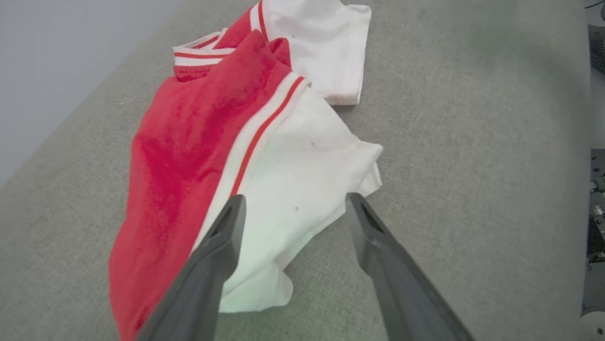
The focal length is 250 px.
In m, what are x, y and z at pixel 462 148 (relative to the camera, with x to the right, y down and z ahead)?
(0.128, -0.018, 0.203)

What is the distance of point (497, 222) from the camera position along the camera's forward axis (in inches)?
7.17

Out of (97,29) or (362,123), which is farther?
(97,29)

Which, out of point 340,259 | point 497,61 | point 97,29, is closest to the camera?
point 340,259

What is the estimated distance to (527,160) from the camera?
0.202 metres

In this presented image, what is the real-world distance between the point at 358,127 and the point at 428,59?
110mm

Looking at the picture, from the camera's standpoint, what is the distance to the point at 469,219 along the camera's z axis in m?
0.182

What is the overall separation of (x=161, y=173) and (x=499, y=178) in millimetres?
250

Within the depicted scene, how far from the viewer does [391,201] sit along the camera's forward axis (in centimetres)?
18.4

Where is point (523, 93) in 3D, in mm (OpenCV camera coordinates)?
(204, -71, 228)

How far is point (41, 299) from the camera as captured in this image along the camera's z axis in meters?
0.171

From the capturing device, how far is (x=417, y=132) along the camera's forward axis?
8.17 inches

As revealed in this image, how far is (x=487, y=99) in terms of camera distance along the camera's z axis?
22.3cm

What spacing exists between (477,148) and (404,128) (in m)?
0.060

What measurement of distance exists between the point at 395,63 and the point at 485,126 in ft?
0.317

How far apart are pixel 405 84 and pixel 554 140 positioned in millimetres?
135

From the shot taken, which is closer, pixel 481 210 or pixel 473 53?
pixel 481 210

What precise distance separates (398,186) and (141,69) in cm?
29.9

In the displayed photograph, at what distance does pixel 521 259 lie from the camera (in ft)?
0.571

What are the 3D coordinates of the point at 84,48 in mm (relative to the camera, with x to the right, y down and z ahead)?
(-295, -165, 319)

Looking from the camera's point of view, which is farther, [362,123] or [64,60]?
[64,60]

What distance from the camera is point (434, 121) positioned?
0.212m

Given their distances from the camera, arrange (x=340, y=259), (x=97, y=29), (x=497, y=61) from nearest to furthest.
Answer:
(x=340, y=259) → (x=497, y=61) → (x=97, y=29)
